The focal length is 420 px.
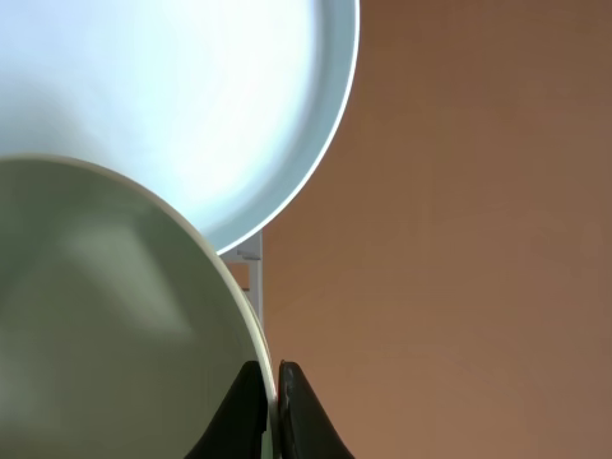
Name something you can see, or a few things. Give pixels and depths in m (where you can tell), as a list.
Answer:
- light-blue plate [147,103]
- pale bowl [32,333]: 0.126 m

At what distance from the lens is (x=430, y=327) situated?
45.8 cm

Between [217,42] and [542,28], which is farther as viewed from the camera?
[542,28]

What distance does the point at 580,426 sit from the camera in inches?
17.31

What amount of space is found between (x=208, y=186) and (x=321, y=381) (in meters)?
0.360

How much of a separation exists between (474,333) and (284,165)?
0.356 m

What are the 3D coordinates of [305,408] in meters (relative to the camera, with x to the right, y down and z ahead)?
(0.000, 0.029, 0.068)

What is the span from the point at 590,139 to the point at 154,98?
41.9 cm

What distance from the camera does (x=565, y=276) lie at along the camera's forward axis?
43.1cm

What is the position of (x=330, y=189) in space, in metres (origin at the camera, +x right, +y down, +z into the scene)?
(0.026, -0.044, 0.461)

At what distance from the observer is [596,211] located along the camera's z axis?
423 mm

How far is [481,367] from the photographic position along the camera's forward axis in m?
0.452

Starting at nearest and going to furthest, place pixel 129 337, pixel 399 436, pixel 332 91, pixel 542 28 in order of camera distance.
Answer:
pixel 129 337
pixel 332 91
pixel 542 28
pixel 399 436

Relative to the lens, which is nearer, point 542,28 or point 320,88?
point 320,88

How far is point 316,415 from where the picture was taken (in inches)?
2.63

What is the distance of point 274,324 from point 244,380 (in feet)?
1.346

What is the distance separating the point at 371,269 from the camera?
46.4cm

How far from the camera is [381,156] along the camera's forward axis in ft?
1.485
